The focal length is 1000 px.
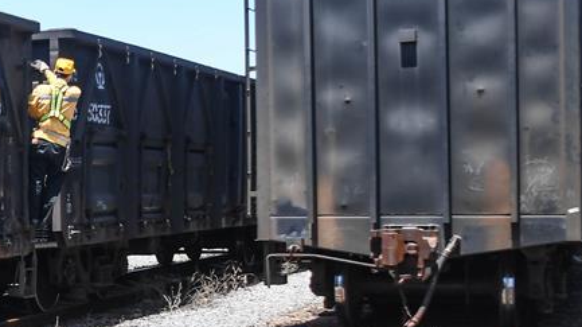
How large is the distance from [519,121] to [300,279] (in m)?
7.85

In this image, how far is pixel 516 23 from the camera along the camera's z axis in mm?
8507

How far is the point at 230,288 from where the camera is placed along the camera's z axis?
14501 mm

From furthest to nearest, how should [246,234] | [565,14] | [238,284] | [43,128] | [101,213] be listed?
[246,234], [238,284], [101,213], [43,128], [565,14]

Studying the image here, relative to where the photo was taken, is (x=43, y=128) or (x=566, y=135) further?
(x=43, y=128)

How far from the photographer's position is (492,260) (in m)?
9.22

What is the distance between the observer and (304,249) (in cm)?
917

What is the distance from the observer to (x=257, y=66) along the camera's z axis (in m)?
9.24

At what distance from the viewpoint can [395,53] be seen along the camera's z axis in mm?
8831

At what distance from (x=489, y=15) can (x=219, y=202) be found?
28.5 ft

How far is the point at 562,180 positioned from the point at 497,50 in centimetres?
119

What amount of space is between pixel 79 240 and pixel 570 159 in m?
5.80

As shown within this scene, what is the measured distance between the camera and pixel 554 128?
8.43 metres

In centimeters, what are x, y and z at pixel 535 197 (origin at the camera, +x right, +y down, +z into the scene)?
(200, 27, 849)

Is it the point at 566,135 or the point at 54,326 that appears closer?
the point at 566,135

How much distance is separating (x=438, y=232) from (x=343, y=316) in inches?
54.8

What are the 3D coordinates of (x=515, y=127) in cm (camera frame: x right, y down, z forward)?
(184, -30, 848)

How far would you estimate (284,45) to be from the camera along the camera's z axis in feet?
29.8

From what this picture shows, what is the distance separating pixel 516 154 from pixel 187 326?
406cm

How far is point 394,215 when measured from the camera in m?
8.82

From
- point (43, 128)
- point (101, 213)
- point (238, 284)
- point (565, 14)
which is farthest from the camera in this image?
point (238, 284)

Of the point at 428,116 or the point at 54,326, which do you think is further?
the point at 54,326

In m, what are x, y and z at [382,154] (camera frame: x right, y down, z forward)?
(0.79, -0.08, 8.89)
